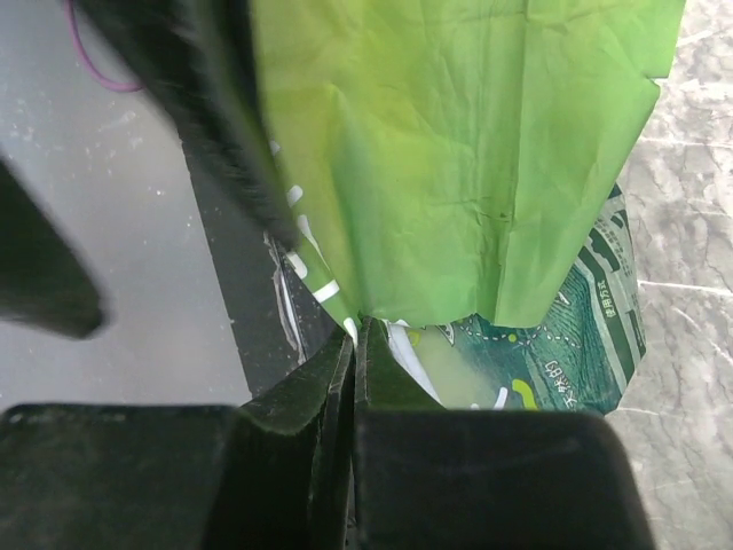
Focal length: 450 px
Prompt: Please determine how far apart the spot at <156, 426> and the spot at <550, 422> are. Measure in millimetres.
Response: 29 mm

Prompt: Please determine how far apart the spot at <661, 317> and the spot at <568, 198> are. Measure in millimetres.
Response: 168 mm

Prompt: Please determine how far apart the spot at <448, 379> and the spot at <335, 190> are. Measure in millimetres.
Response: 78 mm

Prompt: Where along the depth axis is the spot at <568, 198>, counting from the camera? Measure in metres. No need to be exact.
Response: 0.13 m

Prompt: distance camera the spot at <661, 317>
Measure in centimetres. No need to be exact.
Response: 25 cm

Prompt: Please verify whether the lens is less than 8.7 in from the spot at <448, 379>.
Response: yep

